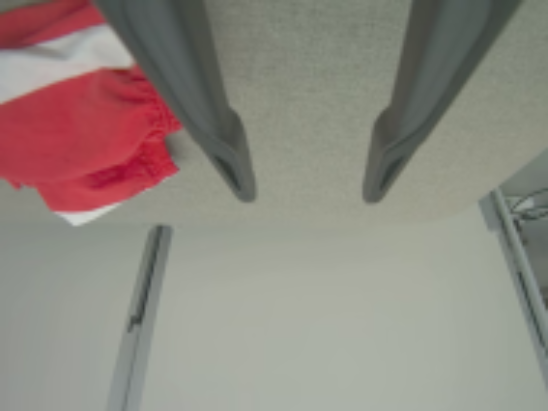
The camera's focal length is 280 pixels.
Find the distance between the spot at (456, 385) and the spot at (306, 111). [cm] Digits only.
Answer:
75.7
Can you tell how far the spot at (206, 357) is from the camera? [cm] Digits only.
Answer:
63.8
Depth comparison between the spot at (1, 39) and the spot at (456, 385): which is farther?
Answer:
spot at (456, 385)
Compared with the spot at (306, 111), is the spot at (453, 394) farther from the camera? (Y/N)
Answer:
Y.
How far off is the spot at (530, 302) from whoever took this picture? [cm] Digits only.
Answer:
76.4
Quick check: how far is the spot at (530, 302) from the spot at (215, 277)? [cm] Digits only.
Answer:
94.6
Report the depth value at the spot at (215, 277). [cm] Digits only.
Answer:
72.9
